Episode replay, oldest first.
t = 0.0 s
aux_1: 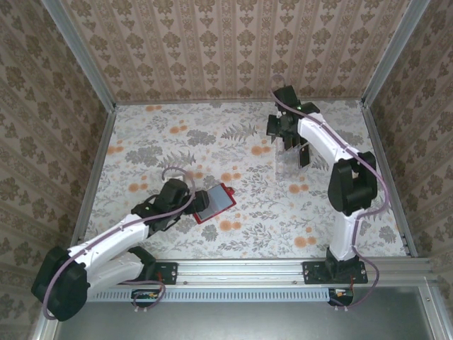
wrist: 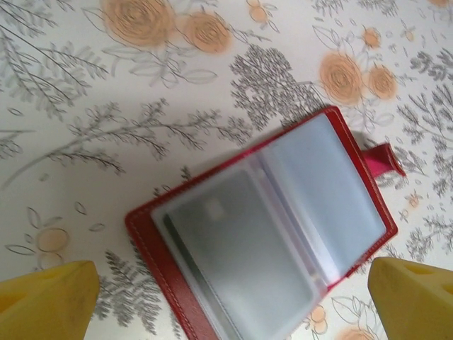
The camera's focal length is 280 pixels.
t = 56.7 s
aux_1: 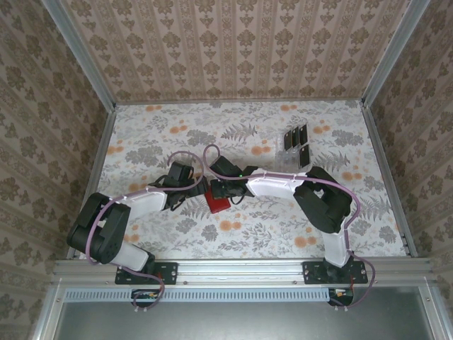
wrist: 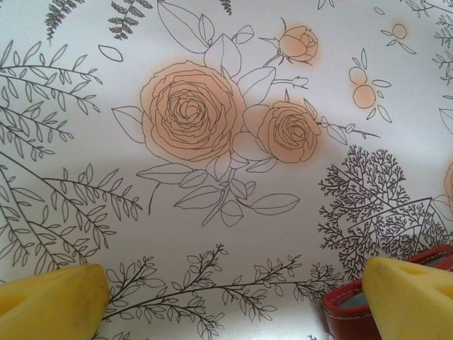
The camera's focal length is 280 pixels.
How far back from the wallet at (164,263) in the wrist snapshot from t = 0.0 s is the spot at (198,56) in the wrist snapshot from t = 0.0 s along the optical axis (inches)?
1.2

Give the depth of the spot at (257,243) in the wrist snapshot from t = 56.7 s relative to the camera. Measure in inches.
4.3

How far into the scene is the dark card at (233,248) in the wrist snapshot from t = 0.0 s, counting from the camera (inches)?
5.8

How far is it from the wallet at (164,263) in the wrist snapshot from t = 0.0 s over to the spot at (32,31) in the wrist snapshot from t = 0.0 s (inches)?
5.3

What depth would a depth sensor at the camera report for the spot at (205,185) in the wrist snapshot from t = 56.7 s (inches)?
4.1

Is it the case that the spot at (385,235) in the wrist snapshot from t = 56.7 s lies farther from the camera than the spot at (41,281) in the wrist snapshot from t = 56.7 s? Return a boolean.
true

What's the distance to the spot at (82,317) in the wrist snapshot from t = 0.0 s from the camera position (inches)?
3.4

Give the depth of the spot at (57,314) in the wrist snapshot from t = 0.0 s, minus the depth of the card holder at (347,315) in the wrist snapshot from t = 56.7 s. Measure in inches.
-1.1

